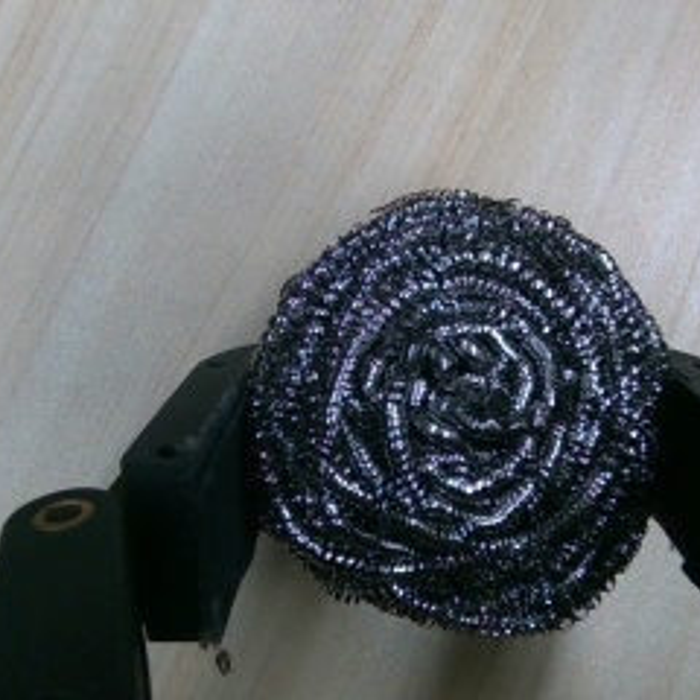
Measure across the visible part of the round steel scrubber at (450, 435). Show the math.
Physical size ≈ 5.4 cm
Edge pixels: (430, 621), (478, 195)
Apparent size = sqrt((478 - 430)^2 + (621 - 195)^2) = 429 px
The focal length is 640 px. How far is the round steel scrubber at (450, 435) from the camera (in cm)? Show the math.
Distance = focal length * physical size / apparent size = 640 * 5.4 / 429 = 8.1 cm
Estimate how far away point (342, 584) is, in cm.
7.8
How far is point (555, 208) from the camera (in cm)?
12.0
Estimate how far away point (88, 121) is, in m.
0.115
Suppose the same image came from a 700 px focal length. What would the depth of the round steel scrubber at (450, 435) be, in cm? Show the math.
Distance = focal length * physical size / apparent size = 700 * 5.4 / 429 = 8.8 cm
